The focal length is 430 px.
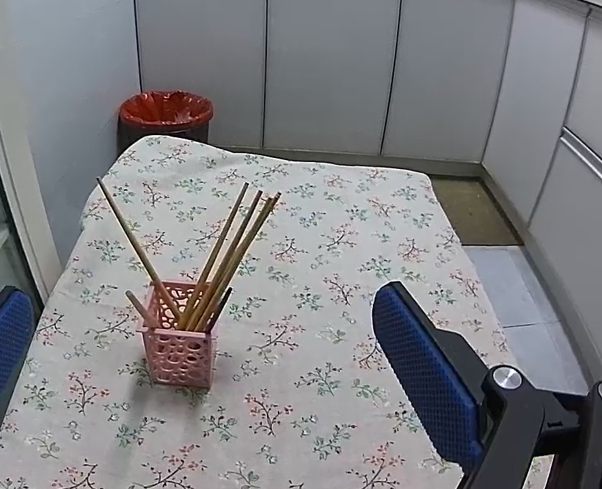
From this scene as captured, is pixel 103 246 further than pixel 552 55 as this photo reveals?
No

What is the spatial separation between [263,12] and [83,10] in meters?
0.539

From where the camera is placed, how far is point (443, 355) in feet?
0.307

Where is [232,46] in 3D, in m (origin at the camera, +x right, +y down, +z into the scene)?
(-0.189, -0.580, 1.142)

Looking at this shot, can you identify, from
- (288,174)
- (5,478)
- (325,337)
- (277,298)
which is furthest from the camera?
(288,174)

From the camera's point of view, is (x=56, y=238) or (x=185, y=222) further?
(x=56, y=238)

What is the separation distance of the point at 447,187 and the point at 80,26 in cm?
126.3

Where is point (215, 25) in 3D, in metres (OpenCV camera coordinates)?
(-0.231, -0.634, 1.097)

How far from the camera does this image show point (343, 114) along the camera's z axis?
1305 millimetres

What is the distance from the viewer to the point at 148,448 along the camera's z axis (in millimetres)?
377

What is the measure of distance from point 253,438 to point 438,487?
0.670 ft

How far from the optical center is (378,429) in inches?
16.96

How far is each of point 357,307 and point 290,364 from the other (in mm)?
131

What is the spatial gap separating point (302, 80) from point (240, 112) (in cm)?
22.2

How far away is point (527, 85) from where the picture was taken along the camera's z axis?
110.1cm

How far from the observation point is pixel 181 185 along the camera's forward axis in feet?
2.397

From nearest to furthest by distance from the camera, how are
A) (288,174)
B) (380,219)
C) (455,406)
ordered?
(455,406) → (380,219) → (288,174)

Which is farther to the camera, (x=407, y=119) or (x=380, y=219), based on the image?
(x=407, y=119)

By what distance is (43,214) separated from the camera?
48.6 centimetres

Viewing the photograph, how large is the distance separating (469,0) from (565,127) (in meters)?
0.487

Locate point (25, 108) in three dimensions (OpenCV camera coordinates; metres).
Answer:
(-0.463, -0.222, 0.584)

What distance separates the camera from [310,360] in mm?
498

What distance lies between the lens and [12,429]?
1.128 ft
